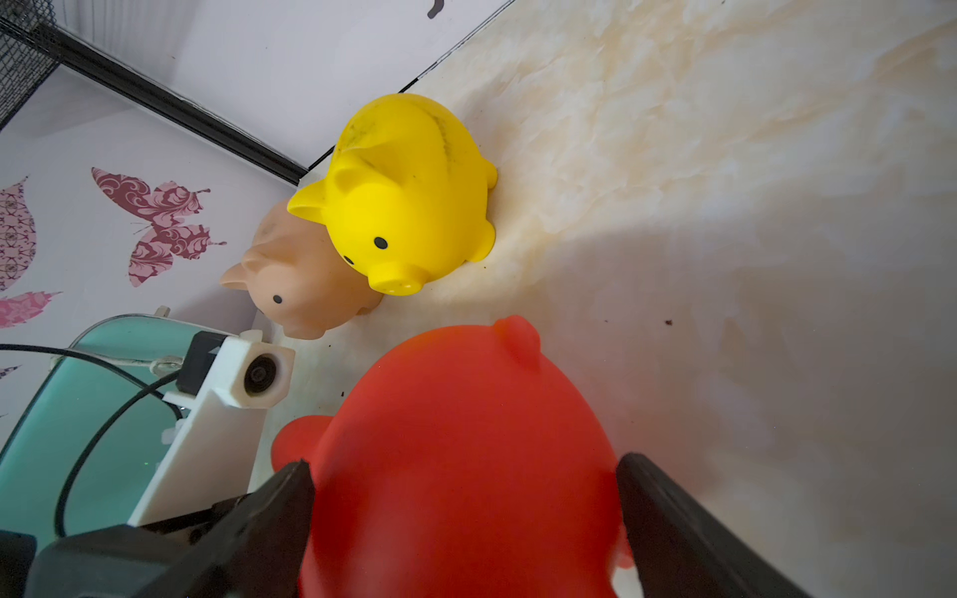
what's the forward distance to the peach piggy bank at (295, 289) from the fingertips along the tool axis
16.7 centimeters.
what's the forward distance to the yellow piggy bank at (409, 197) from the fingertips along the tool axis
11.6 centimeters.
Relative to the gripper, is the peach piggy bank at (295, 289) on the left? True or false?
True.
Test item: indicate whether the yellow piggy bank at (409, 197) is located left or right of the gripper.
Left.
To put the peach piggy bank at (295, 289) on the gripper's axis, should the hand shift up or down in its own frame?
Down.
